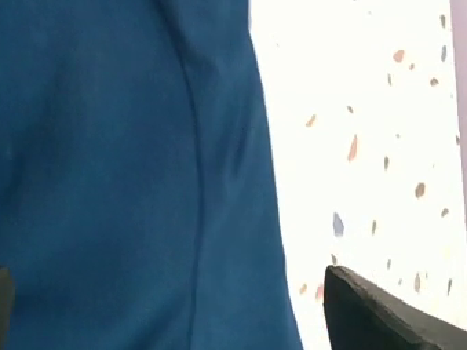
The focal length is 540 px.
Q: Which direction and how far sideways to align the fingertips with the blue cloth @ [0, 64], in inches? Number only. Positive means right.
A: -2.4
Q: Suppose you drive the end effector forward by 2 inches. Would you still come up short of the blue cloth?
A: yes
